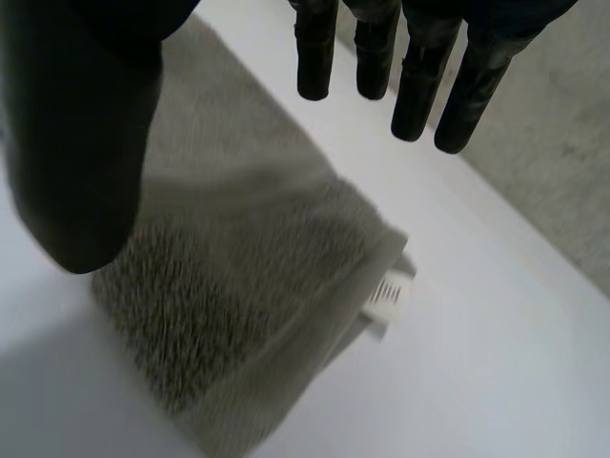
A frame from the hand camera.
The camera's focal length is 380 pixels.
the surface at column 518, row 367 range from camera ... 26.8 centimeters
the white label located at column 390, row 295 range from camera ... 23.8 centimeters
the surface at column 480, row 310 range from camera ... 29.1 centimeters
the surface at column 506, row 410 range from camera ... 22.6 centimeters
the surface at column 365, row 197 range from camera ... 30.6 centimeters
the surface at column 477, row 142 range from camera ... 58.3 centimeters
